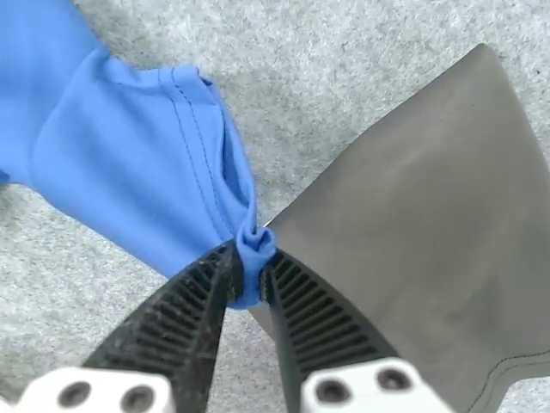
<question>Estimate the distance between the camera and the point at (412, 54). Give it in centimeters. Number only.</question>
<answer>19.1</answer>
<question>I want to know how far the point at (293, 134) is from the point at (411, 144). Give it in centimeters. Number only.</question>
<answer>5.9</answer>
<question>I want to know how far the point at (304, 240) is from the camera. Give it in centimeters. Number only.</question>
<answer>18.9</answer>
<question>Quick one: depth of the point at (521, 234)? Give it in centimeters. Number only.</question>
<answer>19.0</answer>
<question>which one closer to camera, the point at (389, 96) or the point at (411, 144)?</question>
<answer>point at (411, 144)</answer>
<question>What's the camera's distance to the point at (293, 134)? Give it in centimeters. Number only.</question>
<answer>20.2</answer>
